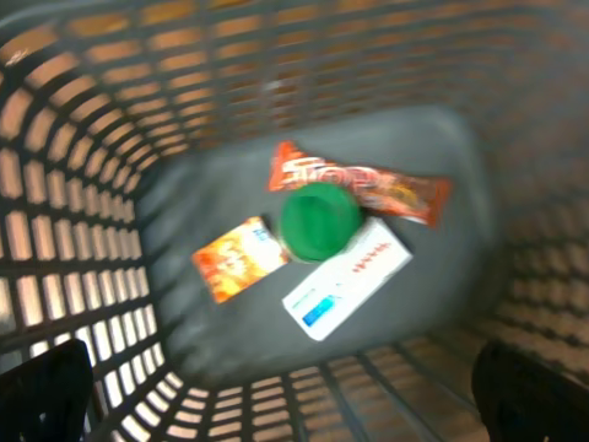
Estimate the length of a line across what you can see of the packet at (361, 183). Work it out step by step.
Actual span ≈ 18.2 cm
Edge pixels: (273, 164), (444, 202)
Span in the image = √((444 − 273)² + (202 − 164)²) = 175 px
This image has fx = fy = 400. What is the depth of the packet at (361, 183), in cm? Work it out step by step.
Depth = focal length × actual span / span in the image = 400 × 18.2 / 175 = 41.6 cm
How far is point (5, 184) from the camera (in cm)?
20.7
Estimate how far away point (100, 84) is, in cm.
24.5
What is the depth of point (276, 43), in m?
0.253
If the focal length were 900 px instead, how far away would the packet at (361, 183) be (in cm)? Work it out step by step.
Depth = focal length × actual span / span in the image = 900 × 18.2 / 175 = 93.6 cm
